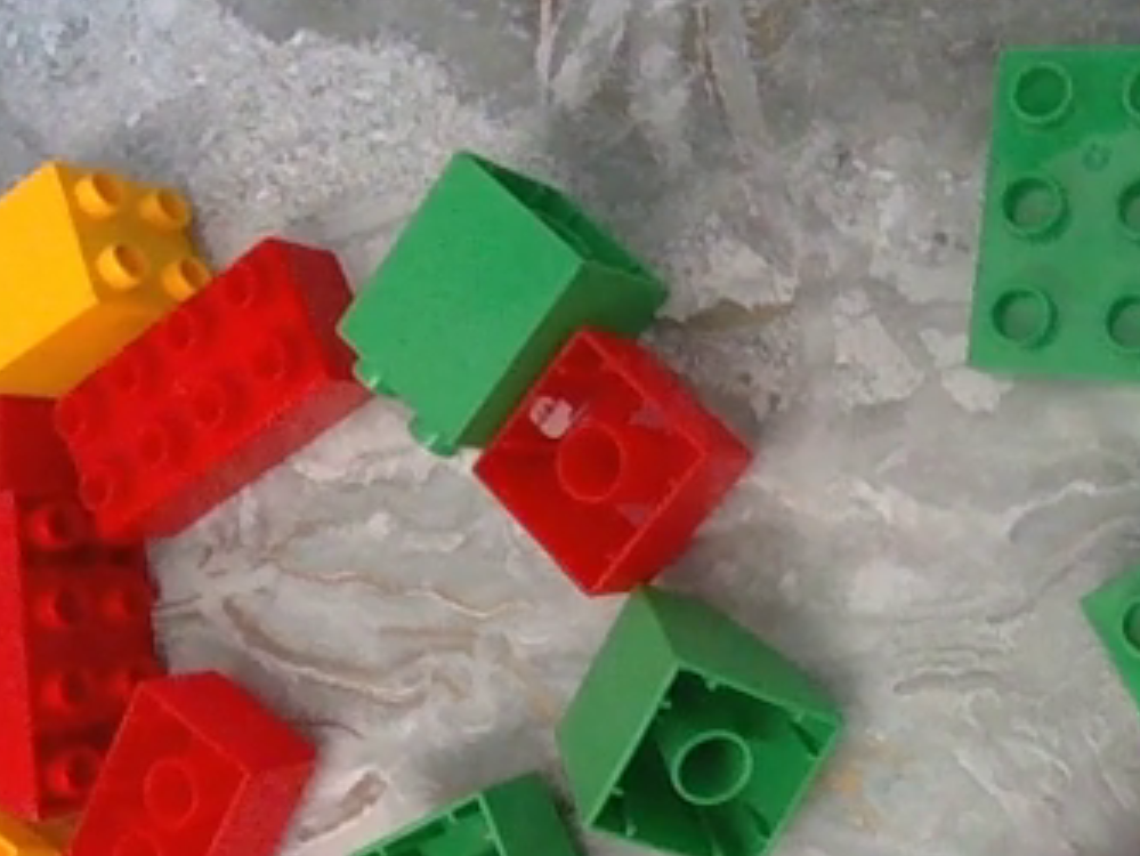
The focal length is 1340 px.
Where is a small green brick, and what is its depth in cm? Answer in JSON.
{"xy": [700, 737], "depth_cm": 20.6}
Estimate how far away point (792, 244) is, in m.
0.229
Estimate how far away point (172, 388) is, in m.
0.258
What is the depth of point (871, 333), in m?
0.223
